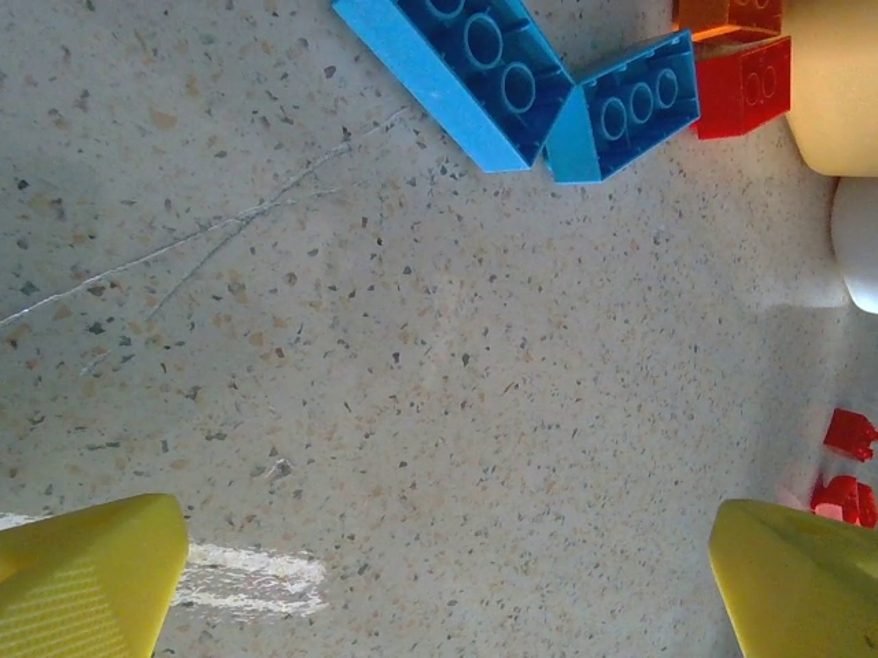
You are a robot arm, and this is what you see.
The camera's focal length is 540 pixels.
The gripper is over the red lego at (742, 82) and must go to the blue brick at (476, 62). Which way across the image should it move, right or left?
left
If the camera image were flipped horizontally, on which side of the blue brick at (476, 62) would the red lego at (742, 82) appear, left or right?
left
